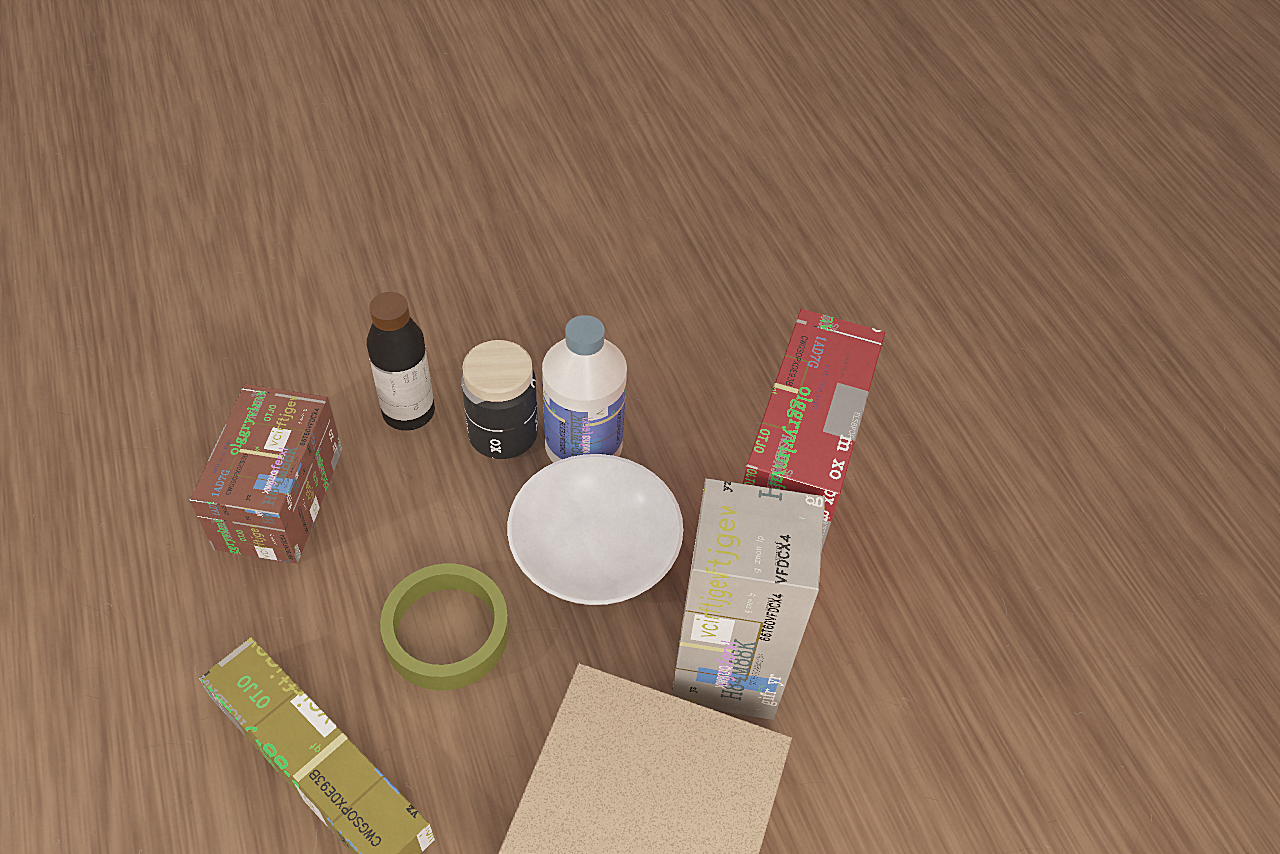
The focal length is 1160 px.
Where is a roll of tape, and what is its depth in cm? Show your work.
Pixel: (434, 583)
Edges: (430, 566), (460, 687)
Size in pixels = √((460 − 430)² + (687 − 566)²) = 125 px
Real size ≈ 9.9 cm
Depth = focal length × real size / size in pixels = 1160 × 9.9 / 125 = 91.9 cm
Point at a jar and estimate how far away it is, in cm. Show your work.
Pixel: (500, 399)
Edges: (496, 340), (502, 458)
Size in pixels = √((502 − 496)² + (458 − 340)²) = 118 px
Real size ≈ 10.2 cm
Depth = focal length × real size / size in pixels = 1160 × 10.2 / 118 = 100.3 cm
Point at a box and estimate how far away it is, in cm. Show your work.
Pixel: (748, 596)
Edges: (687, 590), (811, 610)
Size in pixels = √((811 − 687)² + (610 − 590)²) = 126 px
Real size ≈ 7.8 cm
Depth = focal length × real size / size in pixels = 1160 × 7.8 / 126 = 71.8 cm
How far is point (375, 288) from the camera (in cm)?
110.3
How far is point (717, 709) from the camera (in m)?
0.86
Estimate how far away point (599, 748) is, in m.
0.78
